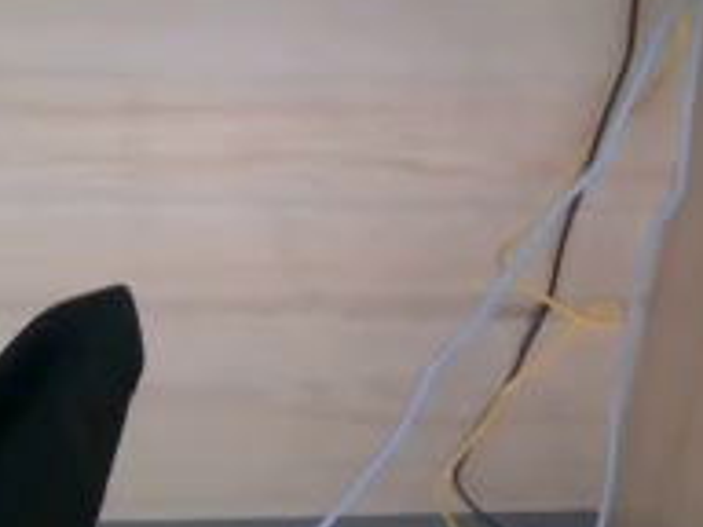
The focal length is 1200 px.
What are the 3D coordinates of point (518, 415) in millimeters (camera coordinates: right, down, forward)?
(150, 142, 1094)

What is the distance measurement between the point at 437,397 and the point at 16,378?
0.982 m

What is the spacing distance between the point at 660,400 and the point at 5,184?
1.714 feet

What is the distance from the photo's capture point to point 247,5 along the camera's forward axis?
2.717ft

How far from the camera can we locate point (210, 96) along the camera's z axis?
0.878 meters

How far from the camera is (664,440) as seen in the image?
3.020ft

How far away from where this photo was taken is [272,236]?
3.166 feet

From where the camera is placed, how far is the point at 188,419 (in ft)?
3.672

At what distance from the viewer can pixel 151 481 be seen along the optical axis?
1185mm

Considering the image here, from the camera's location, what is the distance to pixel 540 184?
91.4 centimetres

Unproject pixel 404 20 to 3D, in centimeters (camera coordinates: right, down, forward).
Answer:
(3.5, -15.9, 82.6)

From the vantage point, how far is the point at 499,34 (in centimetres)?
82.6

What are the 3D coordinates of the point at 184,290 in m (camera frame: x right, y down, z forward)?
(-0.135, 0.027, 1.011)

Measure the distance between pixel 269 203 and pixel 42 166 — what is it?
16.4 cm

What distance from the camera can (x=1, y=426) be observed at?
4.21 inches

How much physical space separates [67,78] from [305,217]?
19.7 centimetres
